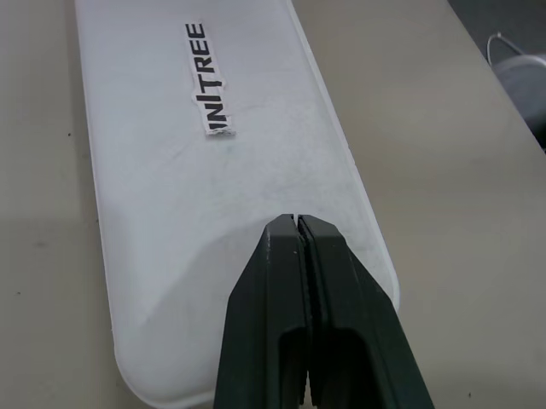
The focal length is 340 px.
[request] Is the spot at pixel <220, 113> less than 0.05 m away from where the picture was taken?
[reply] no
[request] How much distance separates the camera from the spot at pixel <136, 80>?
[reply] 0.117 m
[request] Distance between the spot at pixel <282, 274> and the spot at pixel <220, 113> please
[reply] 0.069 m
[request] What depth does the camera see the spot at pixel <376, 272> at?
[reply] 0.100 m
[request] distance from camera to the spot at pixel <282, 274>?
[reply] 0.065 m
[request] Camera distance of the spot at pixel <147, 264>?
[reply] 0.094 m
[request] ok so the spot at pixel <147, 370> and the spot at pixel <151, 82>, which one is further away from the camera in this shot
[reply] the spot at pixel <151, 82>
